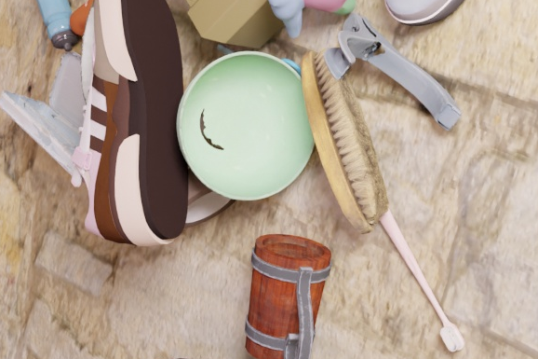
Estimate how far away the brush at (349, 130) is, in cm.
85.2
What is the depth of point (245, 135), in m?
0.85
